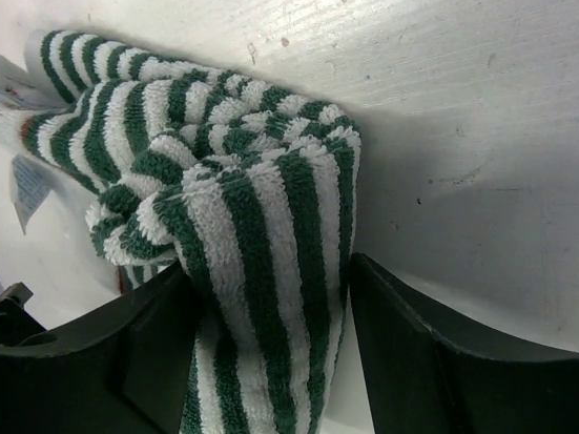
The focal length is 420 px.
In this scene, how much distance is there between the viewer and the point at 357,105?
0.13 metres

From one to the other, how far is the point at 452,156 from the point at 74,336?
4.14 inches

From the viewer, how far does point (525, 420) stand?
0.05 metres

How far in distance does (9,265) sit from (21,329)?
1.427 ft

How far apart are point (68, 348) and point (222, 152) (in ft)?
0.26

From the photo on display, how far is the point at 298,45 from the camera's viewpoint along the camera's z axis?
0.13 metres

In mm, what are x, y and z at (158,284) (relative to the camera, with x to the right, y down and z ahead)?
(-35, 18, 109)

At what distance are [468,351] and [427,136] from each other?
0.07 metres

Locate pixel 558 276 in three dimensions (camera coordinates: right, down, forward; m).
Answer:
(0.076, 0.017, 0.118)

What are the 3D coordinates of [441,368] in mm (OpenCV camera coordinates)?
(24, 24, 66)

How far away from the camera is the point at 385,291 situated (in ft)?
0.34

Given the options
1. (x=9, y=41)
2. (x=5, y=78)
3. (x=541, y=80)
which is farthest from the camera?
(x=9, y=41)

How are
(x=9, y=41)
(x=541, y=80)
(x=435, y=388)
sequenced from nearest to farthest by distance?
(x=435, y=388) < (x=541, y=80) < (x=9, y=41)

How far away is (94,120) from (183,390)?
4.06 inches

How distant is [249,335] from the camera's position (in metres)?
0.12

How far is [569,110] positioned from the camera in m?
0.10

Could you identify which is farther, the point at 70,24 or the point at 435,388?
the point at 70,24

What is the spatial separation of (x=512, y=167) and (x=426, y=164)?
2.4 centimetres

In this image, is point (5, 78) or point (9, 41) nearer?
point (5, 78)

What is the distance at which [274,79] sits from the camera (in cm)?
14.5

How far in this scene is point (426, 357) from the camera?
73mm

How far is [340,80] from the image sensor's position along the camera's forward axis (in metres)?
0.13

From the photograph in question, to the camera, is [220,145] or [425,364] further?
[220,145]
